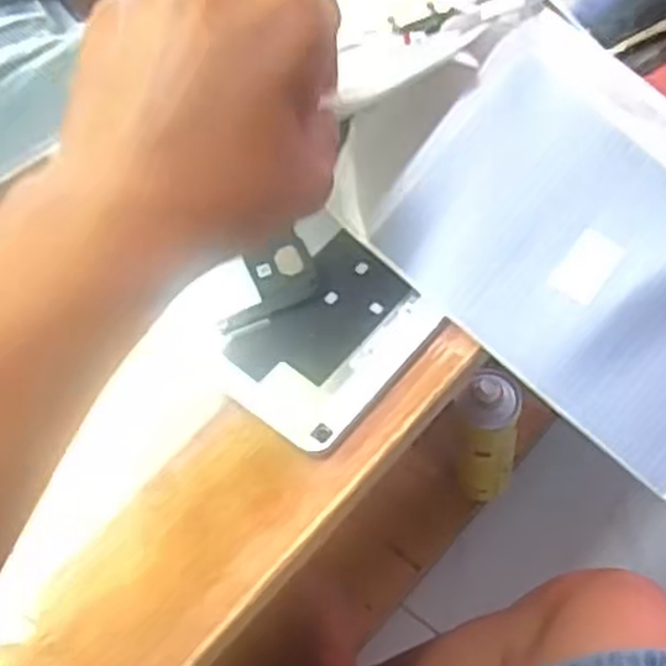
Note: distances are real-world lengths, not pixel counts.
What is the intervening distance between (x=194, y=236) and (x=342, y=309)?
0.15m

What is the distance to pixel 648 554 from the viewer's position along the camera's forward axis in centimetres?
97.1

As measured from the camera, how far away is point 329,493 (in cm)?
37.6

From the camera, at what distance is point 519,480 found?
3.467ft

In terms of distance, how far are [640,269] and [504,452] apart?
0.49 metres

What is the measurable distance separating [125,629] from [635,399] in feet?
0.80

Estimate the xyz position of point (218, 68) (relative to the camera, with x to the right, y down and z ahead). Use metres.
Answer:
(-0.031, -0.075, 0.275)

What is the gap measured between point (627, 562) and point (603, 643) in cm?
58.4

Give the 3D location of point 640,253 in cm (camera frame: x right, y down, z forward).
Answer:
(13.8, -3.5, 37.3)

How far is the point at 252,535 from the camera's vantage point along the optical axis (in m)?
0.37

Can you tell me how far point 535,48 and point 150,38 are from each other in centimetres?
18.5

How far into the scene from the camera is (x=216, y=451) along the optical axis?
39.4cm

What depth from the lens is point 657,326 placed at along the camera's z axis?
14.67 inches

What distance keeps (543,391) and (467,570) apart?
73.2 centimetres

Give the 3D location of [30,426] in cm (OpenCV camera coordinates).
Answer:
(-8.3, 2.8, 25.1)

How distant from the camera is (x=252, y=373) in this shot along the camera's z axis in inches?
16.04

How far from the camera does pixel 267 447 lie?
388mm

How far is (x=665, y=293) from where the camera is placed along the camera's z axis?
372 mm
